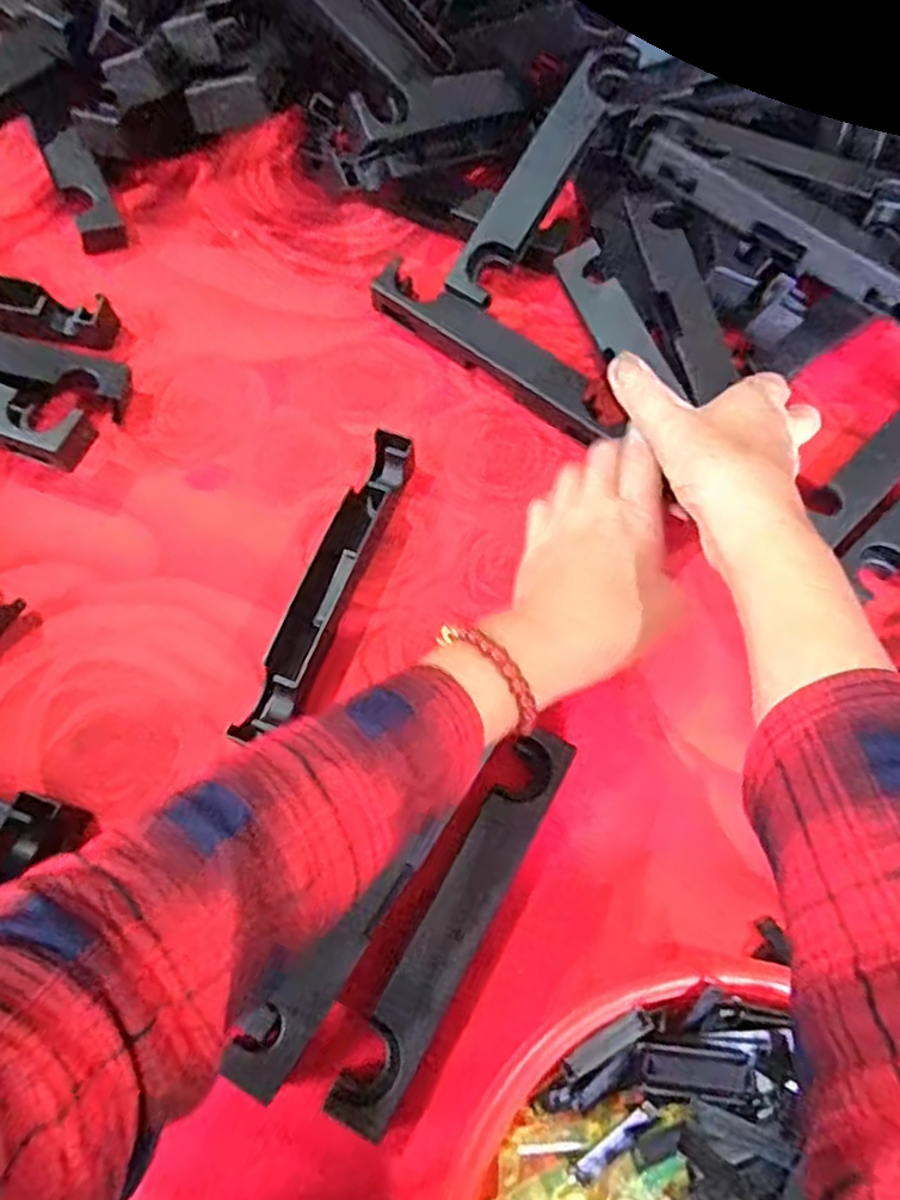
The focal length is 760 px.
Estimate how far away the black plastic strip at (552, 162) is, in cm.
50.4
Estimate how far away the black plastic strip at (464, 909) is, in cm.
36.7
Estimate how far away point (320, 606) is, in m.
0.416
